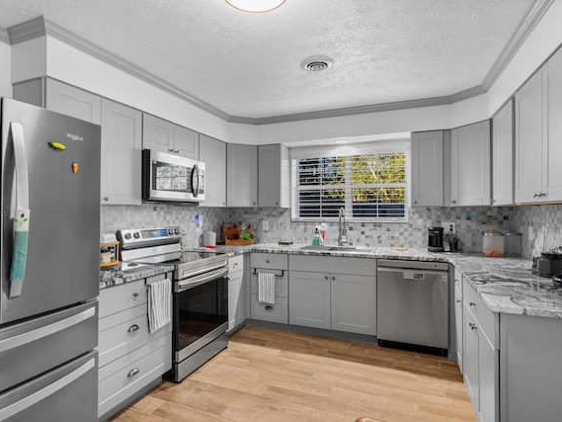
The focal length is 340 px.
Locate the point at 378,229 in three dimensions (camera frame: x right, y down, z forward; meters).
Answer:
(1.18, 0.23, 4.09)

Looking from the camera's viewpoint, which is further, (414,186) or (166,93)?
(414,186)

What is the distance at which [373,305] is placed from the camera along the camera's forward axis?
3376 millimetres

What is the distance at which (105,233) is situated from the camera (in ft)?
8.94

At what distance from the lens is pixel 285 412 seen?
2.25 m

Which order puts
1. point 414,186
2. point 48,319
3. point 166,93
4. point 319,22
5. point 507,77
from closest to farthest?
point 48,319, point 319,22, point 507,77, point 166,93, point 414,186

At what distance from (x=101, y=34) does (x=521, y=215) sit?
3.87 metres

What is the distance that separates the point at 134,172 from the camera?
2743mm

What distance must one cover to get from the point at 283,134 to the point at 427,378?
296cm

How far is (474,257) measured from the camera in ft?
10.4

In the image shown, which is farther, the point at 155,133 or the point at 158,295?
the point at 155,133

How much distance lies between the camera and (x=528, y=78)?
220cm

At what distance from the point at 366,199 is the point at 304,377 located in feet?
7.58

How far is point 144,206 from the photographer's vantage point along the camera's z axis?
3.24 m

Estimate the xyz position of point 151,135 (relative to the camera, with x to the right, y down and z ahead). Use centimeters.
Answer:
(-114, -66, 292)

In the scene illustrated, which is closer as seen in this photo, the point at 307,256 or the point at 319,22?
the point at 319,22

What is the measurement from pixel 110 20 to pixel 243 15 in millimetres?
832

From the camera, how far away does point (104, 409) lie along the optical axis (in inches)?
80.2

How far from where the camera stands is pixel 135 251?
2.87 meters

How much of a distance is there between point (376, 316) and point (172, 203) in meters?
2.32

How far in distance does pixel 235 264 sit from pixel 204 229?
79cm

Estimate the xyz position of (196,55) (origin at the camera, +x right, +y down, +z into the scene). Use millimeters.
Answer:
(-647, -1177, 2535)

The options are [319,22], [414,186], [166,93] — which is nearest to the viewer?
[319,22]
